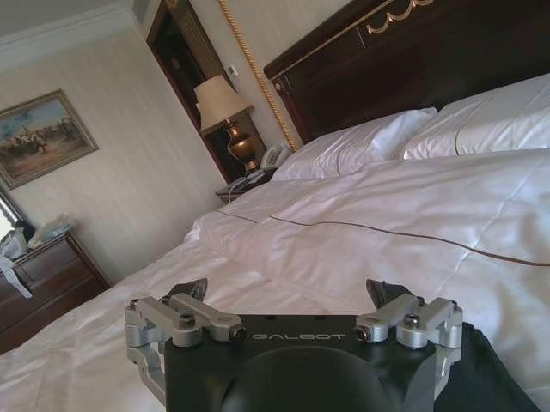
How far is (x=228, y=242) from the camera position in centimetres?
118.4

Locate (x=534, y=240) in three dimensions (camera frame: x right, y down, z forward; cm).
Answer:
(36.3, 4.5, 45.9)

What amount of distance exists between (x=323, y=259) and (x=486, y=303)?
321mm

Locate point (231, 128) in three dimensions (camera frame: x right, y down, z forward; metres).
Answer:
(-0.295, -0.603, 2.531)

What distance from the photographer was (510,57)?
110.9cm

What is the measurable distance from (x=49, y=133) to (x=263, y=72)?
2139 mm

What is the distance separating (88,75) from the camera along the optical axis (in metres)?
3.210

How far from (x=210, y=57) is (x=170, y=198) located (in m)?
1.572

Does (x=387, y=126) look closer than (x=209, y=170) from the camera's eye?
Yes

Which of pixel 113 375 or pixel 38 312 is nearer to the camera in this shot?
pixel 113 375

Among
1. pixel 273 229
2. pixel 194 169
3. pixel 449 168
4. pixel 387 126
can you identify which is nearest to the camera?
pixel 449 168

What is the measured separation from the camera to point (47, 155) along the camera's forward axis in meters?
3.043

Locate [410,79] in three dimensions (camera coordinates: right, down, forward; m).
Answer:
(0.593, -0.550, 1.421)

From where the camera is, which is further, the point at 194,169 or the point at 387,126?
the point at 194,169

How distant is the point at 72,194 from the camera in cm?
315.4

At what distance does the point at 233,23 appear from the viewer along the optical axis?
2209 millimetres

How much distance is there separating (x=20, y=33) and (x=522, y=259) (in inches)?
153.47

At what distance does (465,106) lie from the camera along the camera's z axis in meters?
1.104

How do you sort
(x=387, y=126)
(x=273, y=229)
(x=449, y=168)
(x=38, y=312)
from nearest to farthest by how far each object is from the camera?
(x=449, y=168), (x=273, y=229), (x=387, y=126), (x=38, y=312)

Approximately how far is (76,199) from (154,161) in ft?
2.697

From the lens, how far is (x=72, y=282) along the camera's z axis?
2737 mm

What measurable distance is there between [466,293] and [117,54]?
12.390 feet

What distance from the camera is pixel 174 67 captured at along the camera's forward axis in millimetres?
3478
